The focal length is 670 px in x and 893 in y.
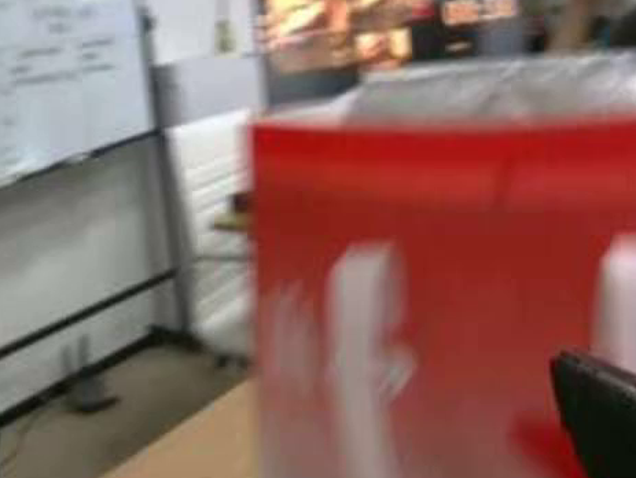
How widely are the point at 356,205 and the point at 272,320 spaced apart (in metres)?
0.072

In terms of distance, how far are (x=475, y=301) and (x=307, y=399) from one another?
9.8 cm

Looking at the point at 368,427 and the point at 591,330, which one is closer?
the point at 591,330

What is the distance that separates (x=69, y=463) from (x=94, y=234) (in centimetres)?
88.9

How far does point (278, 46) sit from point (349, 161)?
1163mm

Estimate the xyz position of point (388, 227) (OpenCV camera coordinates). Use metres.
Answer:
(0.027, -0.003, 0.282)

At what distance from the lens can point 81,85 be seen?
8.583 ft

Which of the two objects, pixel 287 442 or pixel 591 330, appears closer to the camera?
pixel 591 330

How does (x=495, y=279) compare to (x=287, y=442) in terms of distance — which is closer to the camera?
(x=495, y=279)

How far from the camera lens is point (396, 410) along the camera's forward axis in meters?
0.298

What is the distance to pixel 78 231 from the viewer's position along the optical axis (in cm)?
285.2

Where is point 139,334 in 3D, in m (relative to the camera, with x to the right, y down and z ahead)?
(-0.868, 0.346, 3.144)

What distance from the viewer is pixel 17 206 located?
2.615m

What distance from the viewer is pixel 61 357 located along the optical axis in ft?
9.200

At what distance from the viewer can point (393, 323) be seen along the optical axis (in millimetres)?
288

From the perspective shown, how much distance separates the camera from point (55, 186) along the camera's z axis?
275.5cm

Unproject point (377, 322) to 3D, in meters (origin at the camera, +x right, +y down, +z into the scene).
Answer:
(0.024, 0.027, 0.291)

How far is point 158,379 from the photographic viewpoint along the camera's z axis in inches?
114.68

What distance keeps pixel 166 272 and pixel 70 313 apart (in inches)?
21.70

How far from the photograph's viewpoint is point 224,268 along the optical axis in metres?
1.843

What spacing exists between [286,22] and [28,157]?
1450 millimetres
